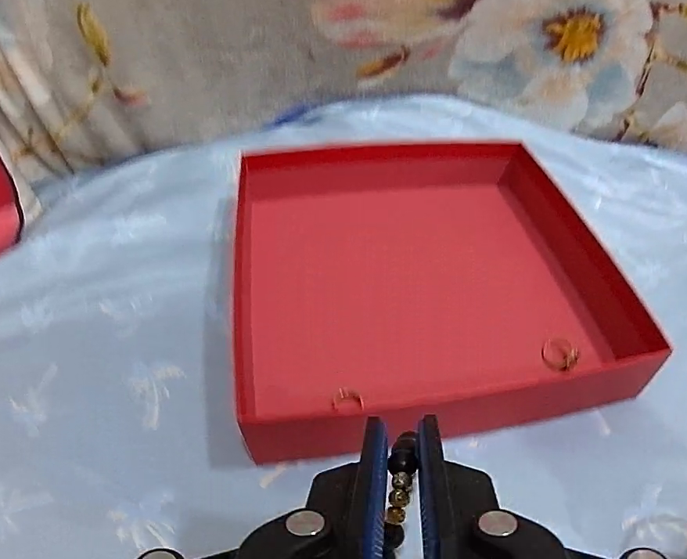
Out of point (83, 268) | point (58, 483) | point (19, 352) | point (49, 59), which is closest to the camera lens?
point (58, 483)

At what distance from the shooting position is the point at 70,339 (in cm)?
30.7

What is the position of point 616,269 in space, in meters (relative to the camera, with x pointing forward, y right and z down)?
(0.280, 0.179, -0.008)

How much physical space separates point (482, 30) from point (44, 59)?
453 mm

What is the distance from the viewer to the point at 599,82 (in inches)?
17.47

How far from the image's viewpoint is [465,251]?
14.31 inches

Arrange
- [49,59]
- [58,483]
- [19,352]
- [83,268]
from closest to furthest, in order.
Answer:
[58,483], [19,352], [83,268], [49,59]

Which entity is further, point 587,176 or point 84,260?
point 587,176

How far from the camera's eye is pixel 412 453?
0.393ft

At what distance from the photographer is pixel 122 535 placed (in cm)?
19.9

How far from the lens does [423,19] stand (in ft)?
1.331

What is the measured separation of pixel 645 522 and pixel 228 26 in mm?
505

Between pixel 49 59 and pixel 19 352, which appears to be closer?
pixel 19 352

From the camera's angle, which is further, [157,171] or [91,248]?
[157,171]

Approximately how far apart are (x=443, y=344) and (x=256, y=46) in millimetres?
333

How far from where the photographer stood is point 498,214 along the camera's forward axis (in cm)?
39.6

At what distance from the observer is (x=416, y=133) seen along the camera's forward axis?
0.456 metres

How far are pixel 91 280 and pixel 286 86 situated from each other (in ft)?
0.878

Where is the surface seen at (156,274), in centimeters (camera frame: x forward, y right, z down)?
(35.6, -14.7, -0.5)

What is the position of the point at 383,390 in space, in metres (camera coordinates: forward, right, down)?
(0.273, 0.022, 0.064)

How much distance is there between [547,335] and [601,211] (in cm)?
17.6

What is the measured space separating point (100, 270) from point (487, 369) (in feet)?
0.992

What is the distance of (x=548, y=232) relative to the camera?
0.364 meters
